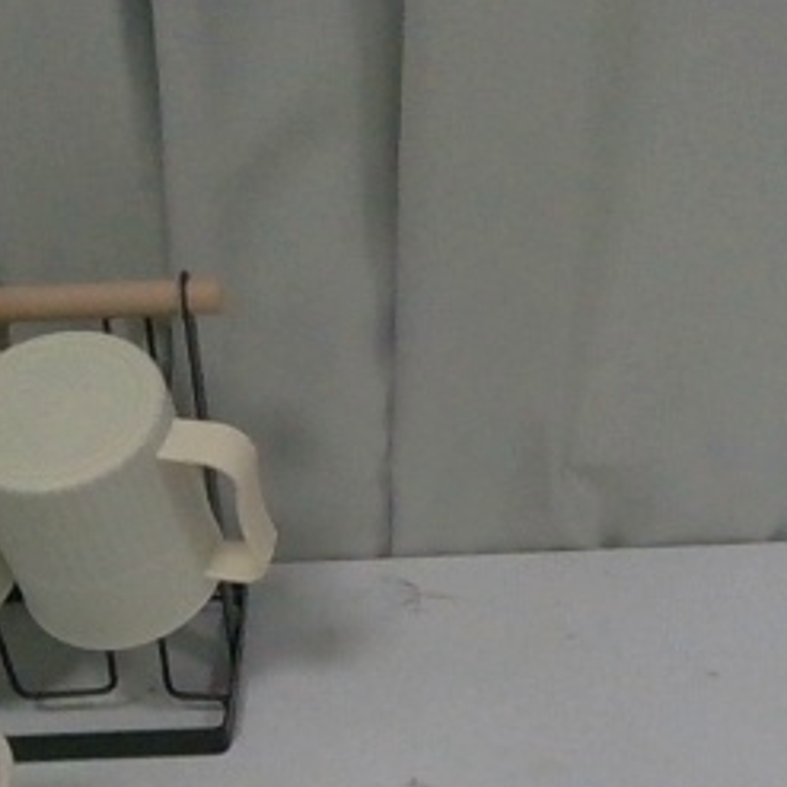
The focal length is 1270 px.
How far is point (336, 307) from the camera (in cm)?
54.9
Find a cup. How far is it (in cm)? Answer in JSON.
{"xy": [78, 460], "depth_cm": 41.5}
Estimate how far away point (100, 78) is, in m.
0.482
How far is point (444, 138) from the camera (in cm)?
50.0
